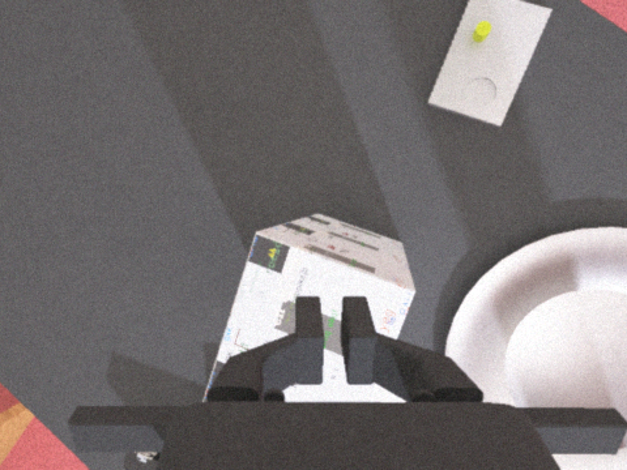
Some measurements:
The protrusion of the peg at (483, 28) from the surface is 0.015m.
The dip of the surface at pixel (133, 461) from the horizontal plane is 0 degrees.
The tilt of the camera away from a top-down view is 11 degrees.
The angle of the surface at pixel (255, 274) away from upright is 90 degrees.
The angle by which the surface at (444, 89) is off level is 0 degrees.
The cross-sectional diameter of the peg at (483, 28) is 0.011m.
